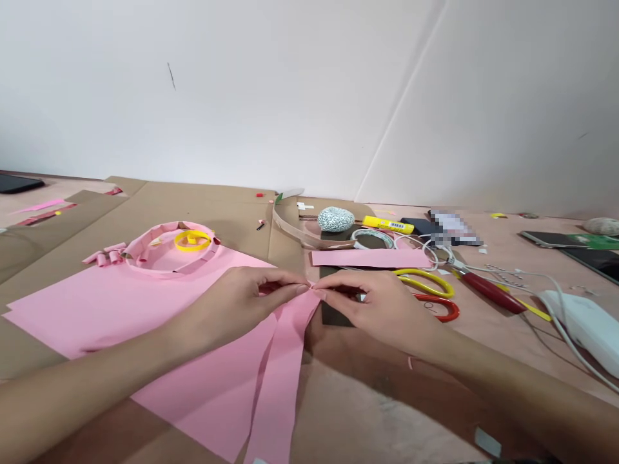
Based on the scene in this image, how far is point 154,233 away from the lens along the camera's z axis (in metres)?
0.32

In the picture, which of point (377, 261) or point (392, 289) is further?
point (377, 261)

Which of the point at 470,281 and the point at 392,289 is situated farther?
the point at 470,281

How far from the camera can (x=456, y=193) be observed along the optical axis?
68.4cm

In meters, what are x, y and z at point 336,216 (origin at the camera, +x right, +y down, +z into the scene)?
(0.054, -0.042, 0.417)

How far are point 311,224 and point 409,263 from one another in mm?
224

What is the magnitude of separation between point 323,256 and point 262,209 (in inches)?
8.28

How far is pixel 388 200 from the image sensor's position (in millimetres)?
629

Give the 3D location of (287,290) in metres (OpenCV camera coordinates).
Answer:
(-0.024, 0.086, 0.224)

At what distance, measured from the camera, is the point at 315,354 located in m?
0.23

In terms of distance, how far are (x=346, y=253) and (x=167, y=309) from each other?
11.08 inches

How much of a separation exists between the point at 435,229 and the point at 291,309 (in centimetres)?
41.8

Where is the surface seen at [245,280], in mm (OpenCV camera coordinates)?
(-62, 62, 194)

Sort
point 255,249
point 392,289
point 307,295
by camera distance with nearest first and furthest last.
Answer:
point 392,289
point 307,295
point 255,249

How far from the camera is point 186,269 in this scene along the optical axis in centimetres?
29.1

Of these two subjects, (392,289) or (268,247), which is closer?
(392,289)

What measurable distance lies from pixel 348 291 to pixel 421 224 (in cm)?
35.4

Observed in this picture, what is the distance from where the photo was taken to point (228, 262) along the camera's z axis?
32.2cm

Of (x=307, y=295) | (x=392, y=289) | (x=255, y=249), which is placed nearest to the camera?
(x=392, y=289)

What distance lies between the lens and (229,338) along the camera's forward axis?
175 mm

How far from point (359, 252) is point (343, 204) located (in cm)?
24.8

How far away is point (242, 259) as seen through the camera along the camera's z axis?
33.3cm

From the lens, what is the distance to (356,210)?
56.3cm
